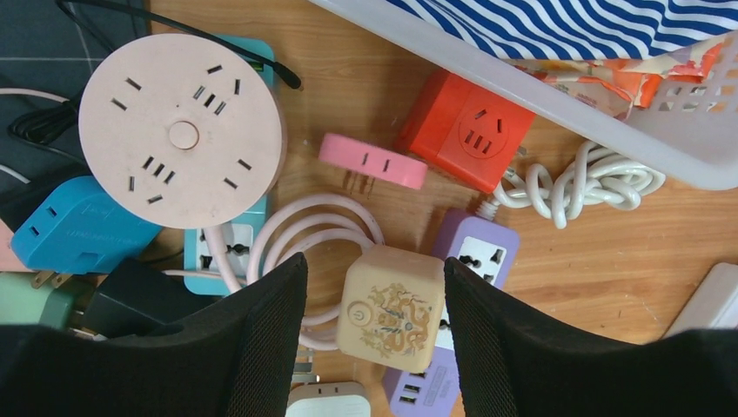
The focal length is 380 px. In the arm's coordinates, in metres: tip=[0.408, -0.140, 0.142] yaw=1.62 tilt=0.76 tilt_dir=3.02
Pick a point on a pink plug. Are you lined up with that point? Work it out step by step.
Pink plug: at (349, 154)
Spot straight below the gripper: (351, 218)
Error right in the picture ≈ -0.004 m
Error up in the picture ≈ 0.043 m
Picture right, in the arm's axes = (cos(yaw), sin(yaw)) = (cos(1.62), sin(1.62)) = (-0.049, 0.999)
Picture up, in the arm's axes = (-sin(yaw), cos(yaw)) = (-0.999, -0.049)
Move = error right × picture right + error up × picture up = -0.004 × (-0.049, 0.999) + 0.043 × (-0.999, -0.049) = (-0.043, -0.006) m
Goal = tip + move = (0.408, -0.140) + (-0.043, -0.006) = (0.365, -0.146) m
Distance to move = √((-0.043)² + (-0.006)²) = 0.043 m
Lined up (within 0.02 m)? 0.043 ≥ 0.02, so no
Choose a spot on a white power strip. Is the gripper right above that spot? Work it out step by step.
White power strip: at (711, 308)
Spot straight below the gripper: (351, 218)
Error right in the picture ≈ 0.303 m
Error up in the picture ≈ -0.078 m
Picture right, in the arm's axes = (cos(yaw), sin(yaw)) = (cos(1.62), sin(1.62)) = (-0.049, 0.999)
Picture up, in the arm's axes = (-sin(yaw), cos(yaw)) = (-0.999, -0.049)
Move = error right × picture right + error up × picture up = 0.303 × (-0.049, 0.999) + (-0.078) × (-0.999, -0.049) = (0.063, 0.307) m
Goal = tip + move = (0.408, -0.140) + (0.063, 0.307) = (0.471, 0.167) m
Distance to move = √(0.063² + 0.307²) = 0.313 m
Lined up (within 0.02 m)? 0.313 ≥ 0.02, so no
